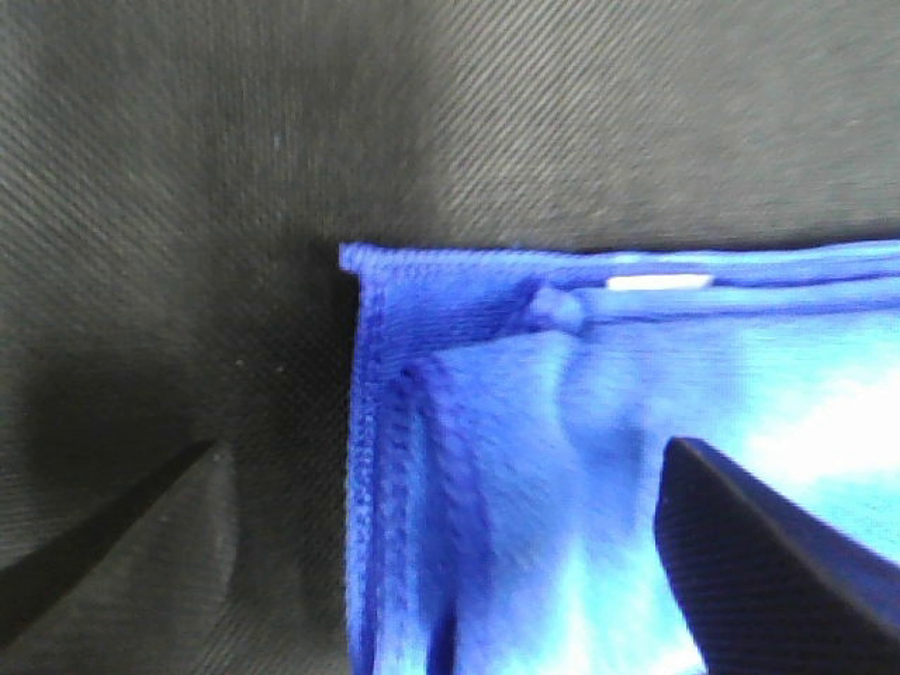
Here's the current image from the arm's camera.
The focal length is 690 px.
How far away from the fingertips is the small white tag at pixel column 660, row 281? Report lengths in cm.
6.6
